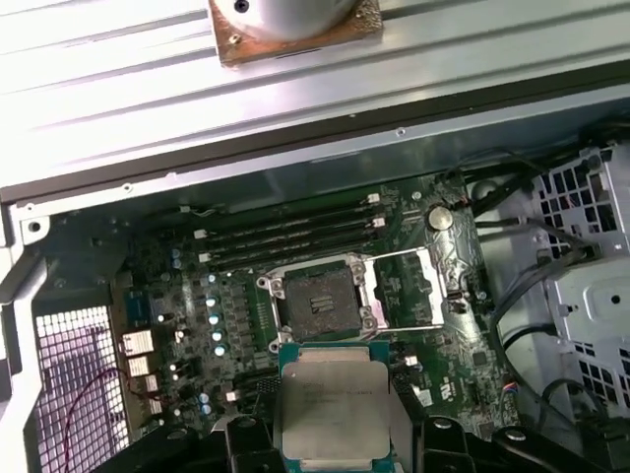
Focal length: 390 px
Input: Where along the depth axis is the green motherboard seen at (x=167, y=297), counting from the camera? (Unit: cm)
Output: Looks like 33.7 centimetres.
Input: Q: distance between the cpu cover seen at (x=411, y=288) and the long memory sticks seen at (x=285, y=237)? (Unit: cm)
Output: Estimated: 11.6 centimetres.
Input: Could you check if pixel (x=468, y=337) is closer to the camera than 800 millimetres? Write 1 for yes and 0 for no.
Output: 1
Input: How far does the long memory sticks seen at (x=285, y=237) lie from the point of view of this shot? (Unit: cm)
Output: I'd say 33.7 centimetres.
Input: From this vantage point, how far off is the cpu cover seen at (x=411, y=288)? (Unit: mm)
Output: Looks like 334 millimetres.
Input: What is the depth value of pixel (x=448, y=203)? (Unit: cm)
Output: 33.8 centimetres, roughly.
